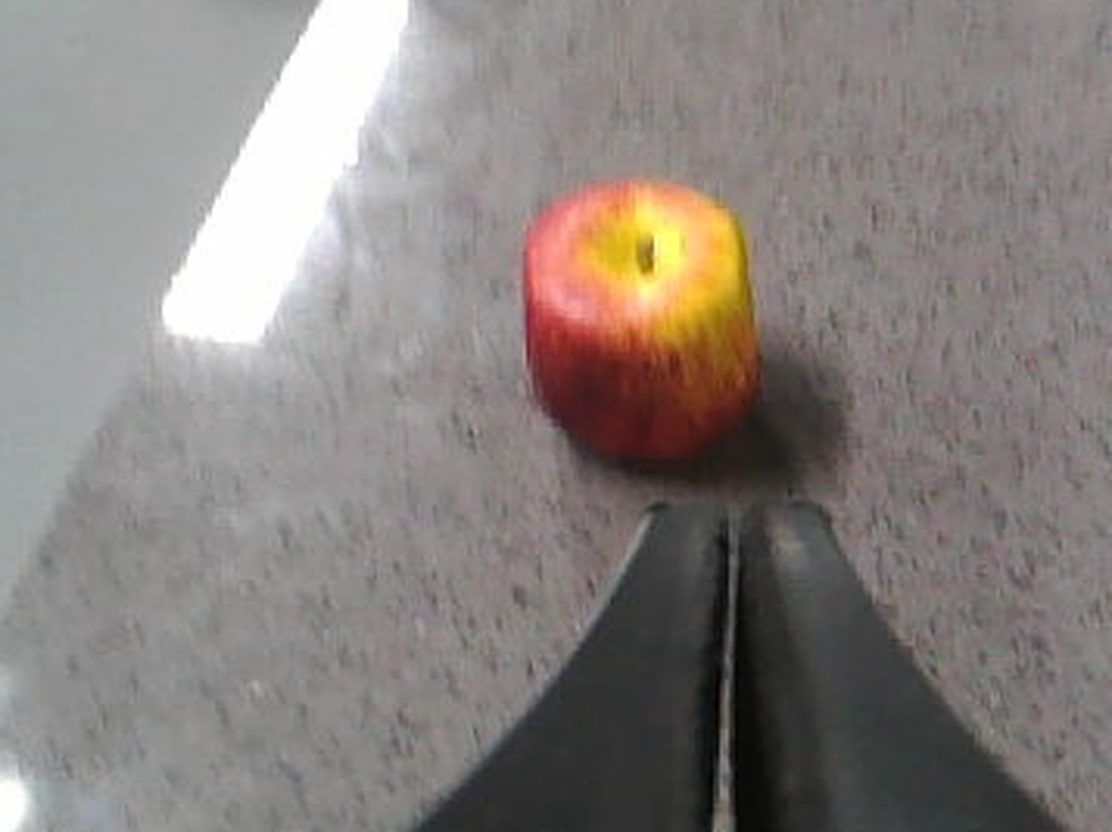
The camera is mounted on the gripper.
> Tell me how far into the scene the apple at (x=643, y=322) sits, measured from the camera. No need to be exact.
Seen from the camera, the apple at (x=643, y=322) lies at a depth of 40 centimeters.
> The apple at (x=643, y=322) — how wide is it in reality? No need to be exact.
The apple at (x=643, y=322) measures 6 centimeters across.
